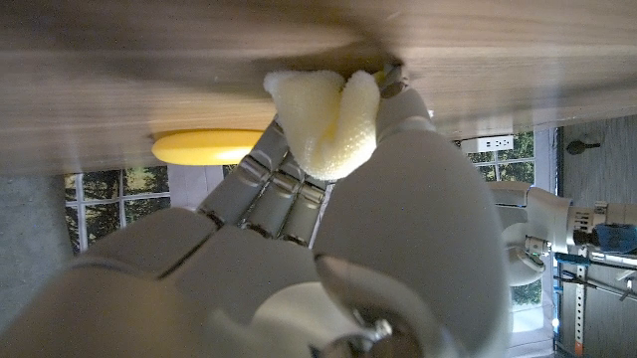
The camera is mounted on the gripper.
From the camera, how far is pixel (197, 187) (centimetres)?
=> approximately 77.5 centimetres
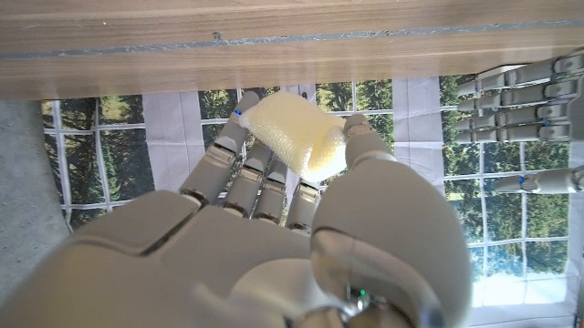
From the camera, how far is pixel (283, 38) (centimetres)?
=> approximately 32.4 centimetres
